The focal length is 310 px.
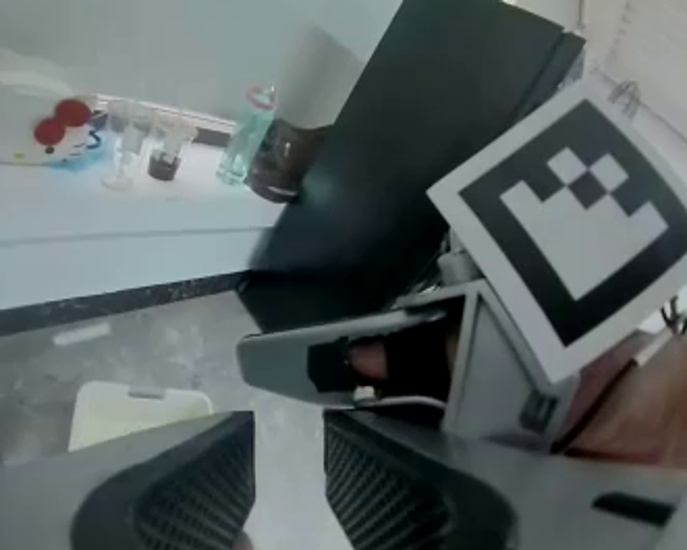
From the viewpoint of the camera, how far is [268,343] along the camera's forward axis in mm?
137

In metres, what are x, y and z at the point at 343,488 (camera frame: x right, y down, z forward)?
(0.002, 0.077, 0.102)

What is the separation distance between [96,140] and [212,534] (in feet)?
2.483

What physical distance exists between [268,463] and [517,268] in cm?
79.6

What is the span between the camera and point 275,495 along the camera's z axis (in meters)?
0.641

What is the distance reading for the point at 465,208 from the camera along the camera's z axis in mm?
87

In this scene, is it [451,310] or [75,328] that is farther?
[75,328]

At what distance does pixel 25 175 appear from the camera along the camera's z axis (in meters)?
0.362

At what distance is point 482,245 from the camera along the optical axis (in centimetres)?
8.3

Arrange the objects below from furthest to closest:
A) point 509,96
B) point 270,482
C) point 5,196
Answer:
point 270,482 > point 509,96 > point 5,196

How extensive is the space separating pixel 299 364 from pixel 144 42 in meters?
0.738

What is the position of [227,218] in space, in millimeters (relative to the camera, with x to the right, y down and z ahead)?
(-297, -145, 758)

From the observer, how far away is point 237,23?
57.9cm

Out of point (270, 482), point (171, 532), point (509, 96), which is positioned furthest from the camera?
point (270, 482)

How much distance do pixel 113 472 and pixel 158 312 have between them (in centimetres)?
87.4

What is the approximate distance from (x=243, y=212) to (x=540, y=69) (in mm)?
736

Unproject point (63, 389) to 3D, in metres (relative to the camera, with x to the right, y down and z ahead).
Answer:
(-0.590, 0.262, 0.494)

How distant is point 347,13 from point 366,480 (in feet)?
3.479

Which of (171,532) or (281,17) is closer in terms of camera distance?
(171,532)

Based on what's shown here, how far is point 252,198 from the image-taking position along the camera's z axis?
77.9 cm

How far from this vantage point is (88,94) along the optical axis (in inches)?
13.90

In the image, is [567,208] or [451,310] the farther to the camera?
[451,310]

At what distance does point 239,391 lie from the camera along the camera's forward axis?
30.94 inches
